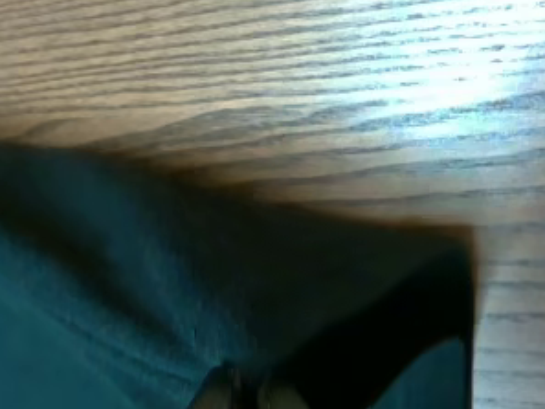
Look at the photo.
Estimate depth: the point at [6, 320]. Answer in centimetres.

29.1

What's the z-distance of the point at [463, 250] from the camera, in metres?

0.194

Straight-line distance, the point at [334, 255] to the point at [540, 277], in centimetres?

6.4

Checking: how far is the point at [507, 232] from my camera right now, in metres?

0.188

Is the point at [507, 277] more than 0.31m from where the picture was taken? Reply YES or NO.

NO

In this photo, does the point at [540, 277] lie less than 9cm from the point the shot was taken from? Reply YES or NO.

NO

